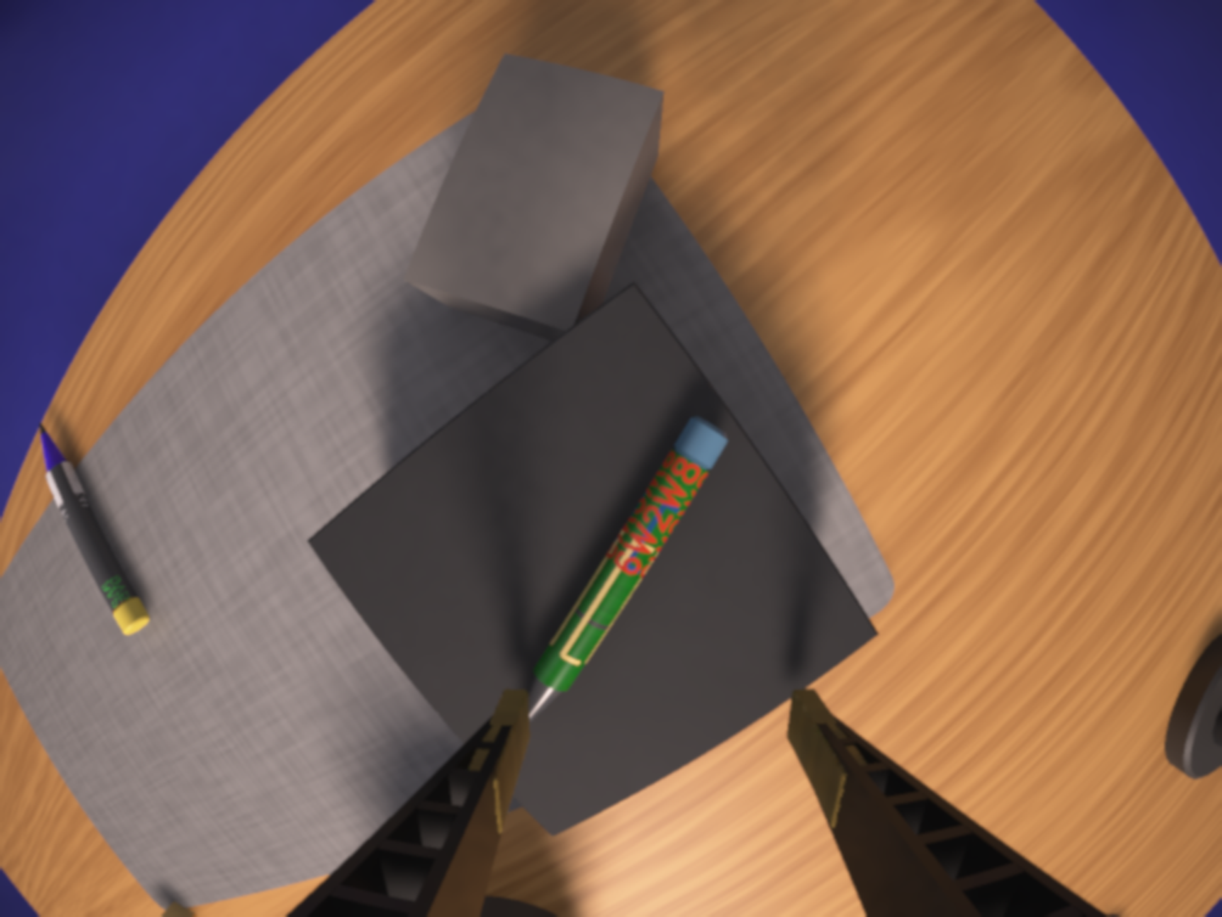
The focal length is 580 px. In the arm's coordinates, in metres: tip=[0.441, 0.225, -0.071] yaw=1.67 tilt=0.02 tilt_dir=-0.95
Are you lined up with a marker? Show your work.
Marker: pixel (92, 539)
Spot straight below the gripper: (659, 699)
Gap right in the image ~ -0.256 m
Gap up in the image ~ 0.018 m
Image right, in the arm's axes = (cos(yaw), sin(yaw)) = (cos(1.67), sin(1.67)) = (-0.099, 0.995)
Image up, in the arm's axes = (-sin(yaw), cos(yaw)) = (-0.995, -0.099)
Move = gap right * image right + gap up * image up = -0.256 * (-0.099, 0.995) + 0.018 * (-0.995, -0.099) = (0.007, -0.257) m
Goal = tip + move = (0.441, 0.225) + (0.007, -0.257) = (0.448, -0.032) m
Length of the move = sqrt(0.007**2 + (-0.257)**2) = 0.257 m
Lined up (within 0.02 m)? 0.257 >= 0.02, so no
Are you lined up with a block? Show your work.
Block: pixel (540, 196)
Spot straight below the gripper: (659, 699)
Gap right in the image ~ -0.033 m
Gap up in the image ~ 0.132 m
Image right, in the arm's axes = (cos(yaw), sin(yaw)) = (cos(1.67), sin(1.67)) = (-0.099, 0.995)
Image up, in the arm's axes = (-sin(yaw), cos(yaw)) = (-0.995, -0.099)
Move = gap right * image right + gap up * image up = -0.033 * (-0.099, 0.995) + 0.132 * (-0.995, -0.099) = (-0.128, -0.046) m
Goal = tip + move = (0.441, 0.225) + (-0.128, -0.046) = (0.313, 0.179) m
Length of the move = sqrt((-0.128)**2 + (-0.046)**2) = 0.136 m
Lined up (within 0.02 m)? 0.136 >= 0.02, so no
